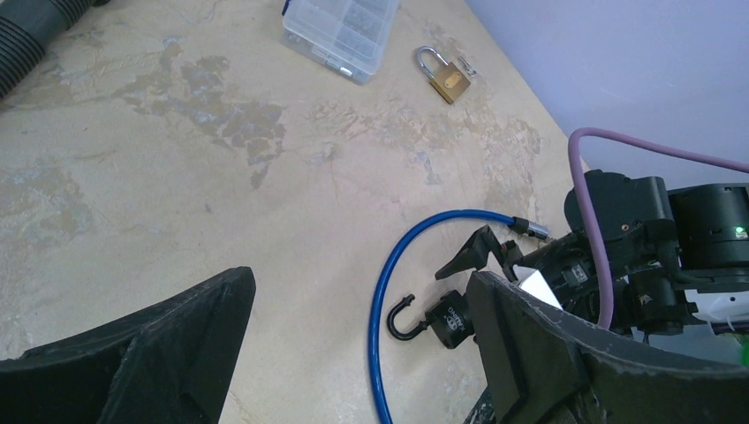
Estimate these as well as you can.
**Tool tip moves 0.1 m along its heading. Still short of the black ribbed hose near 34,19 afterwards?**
yep

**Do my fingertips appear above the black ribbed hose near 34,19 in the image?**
Nope.

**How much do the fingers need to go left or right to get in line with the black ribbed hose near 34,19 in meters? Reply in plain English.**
The left-right offset of the black ribbed hose near 34,19 with respect to the end effector is 0.302 m to the left.

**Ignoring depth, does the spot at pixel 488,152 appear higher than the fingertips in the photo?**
Yep.

